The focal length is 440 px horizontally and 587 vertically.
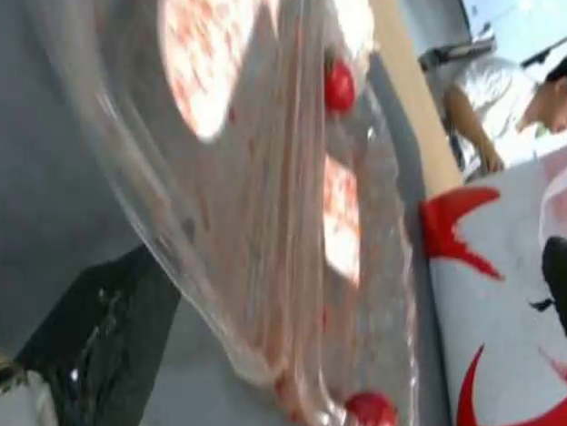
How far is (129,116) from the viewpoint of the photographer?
0.153 meters

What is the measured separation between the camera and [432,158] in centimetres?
67.4

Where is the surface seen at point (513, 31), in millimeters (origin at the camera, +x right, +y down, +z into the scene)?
(1619, -958, 2998)

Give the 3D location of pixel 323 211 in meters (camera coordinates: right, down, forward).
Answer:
(0.023, -0.001, 0.241)

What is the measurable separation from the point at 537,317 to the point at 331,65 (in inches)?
8.78

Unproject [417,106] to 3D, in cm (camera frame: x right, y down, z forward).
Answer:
(20.6, -12.3, 66.6)

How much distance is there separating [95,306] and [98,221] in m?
0.052

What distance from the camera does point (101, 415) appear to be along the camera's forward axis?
82mm

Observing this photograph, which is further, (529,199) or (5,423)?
(529,199)

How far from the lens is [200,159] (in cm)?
17.8

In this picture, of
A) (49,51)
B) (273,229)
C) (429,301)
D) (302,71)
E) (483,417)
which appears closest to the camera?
(49,51)

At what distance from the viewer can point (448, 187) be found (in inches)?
29.40

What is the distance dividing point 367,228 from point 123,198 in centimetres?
16.1

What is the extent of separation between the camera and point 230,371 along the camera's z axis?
6.48 inches

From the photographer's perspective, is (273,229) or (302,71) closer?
(273,229)

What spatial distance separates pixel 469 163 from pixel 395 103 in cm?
161.5

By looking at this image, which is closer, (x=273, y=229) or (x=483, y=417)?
(x=273, y=229)

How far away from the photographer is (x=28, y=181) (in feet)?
0.394

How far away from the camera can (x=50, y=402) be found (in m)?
0.073

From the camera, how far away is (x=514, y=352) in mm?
340

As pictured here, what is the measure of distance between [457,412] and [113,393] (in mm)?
360

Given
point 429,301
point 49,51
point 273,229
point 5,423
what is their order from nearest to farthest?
point 5,423 < point 49,51 < point 273,229 < point 429,301

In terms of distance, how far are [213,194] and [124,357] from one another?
0.093 m
